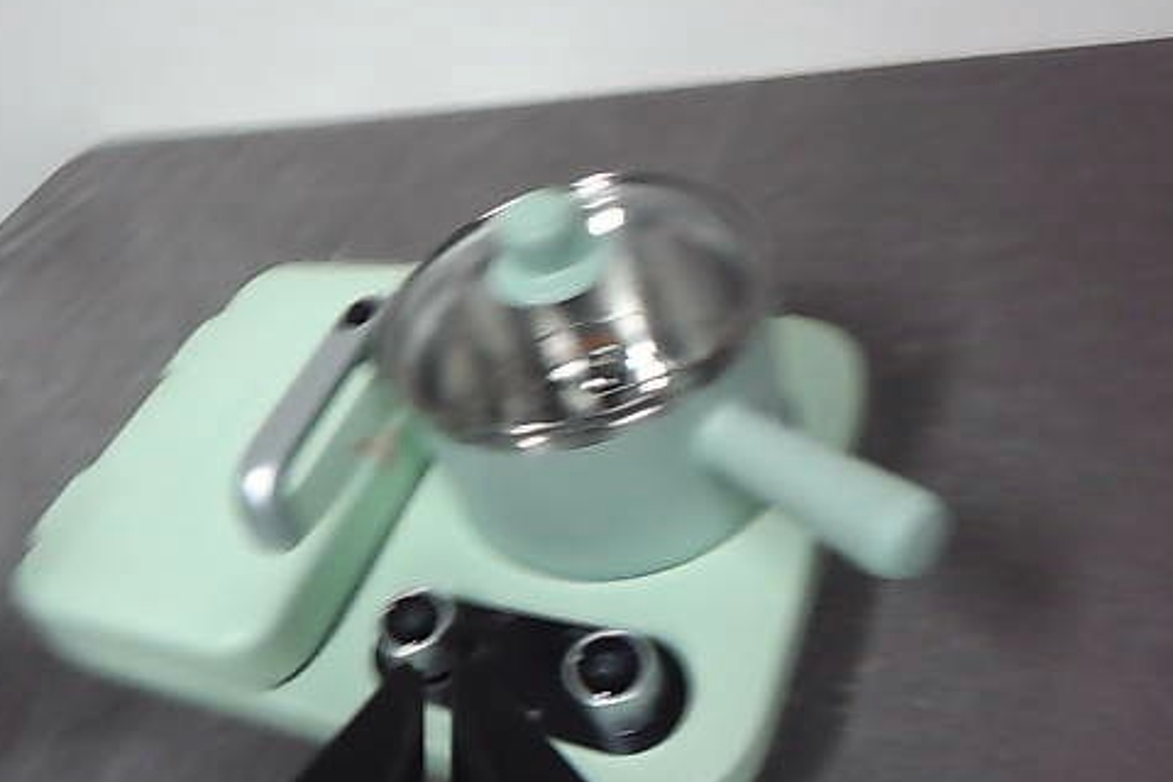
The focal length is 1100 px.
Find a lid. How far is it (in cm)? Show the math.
Position in the image: (599, 296)
Endpoints: (406, 396), (753, 222)
Size in pixels = sqrt((753 - 406)**2 + (396 - 222)**2) = 388 px
True size ~ 15.0 cm
Depth = focal length * true size / size in pixels = 1100 * 15.0 / 388 = 42.5 cm
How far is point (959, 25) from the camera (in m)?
0.701
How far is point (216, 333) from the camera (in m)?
0.618
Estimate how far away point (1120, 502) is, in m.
0.453
